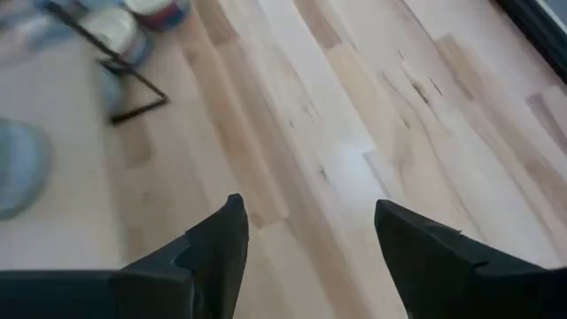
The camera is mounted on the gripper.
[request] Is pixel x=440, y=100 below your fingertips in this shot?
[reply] No.
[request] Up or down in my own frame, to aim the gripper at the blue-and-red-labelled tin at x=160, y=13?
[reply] Shift up.
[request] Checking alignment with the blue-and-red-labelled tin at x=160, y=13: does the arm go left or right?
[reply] Left, that's it.
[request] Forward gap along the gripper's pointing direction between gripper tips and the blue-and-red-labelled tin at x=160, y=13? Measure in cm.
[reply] Looks like 34.8 cm.
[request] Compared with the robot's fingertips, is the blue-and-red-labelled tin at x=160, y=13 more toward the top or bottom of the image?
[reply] The blue-and-red-labelled tin at x=160, y=13 is closer to the top edge than the robot's fingertips.
